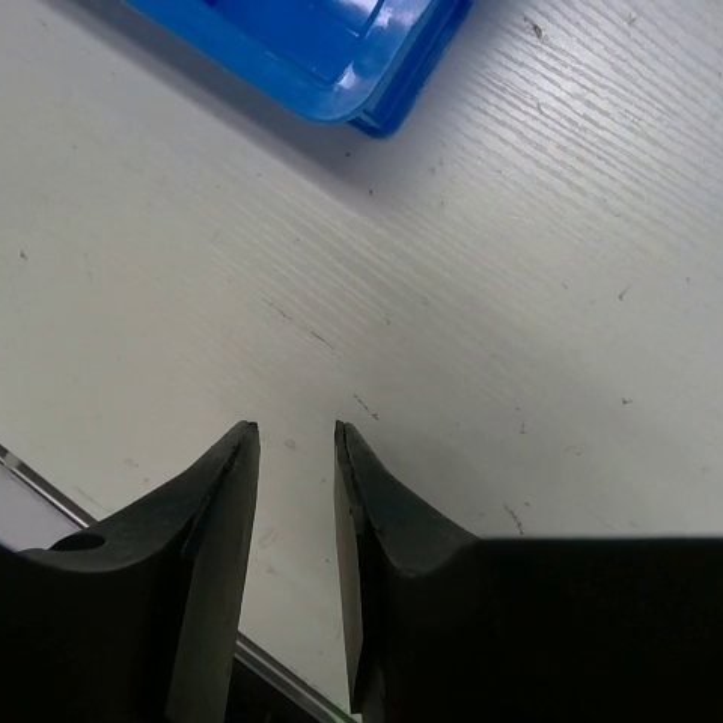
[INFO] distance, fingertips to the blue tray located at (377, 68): 4 inches.
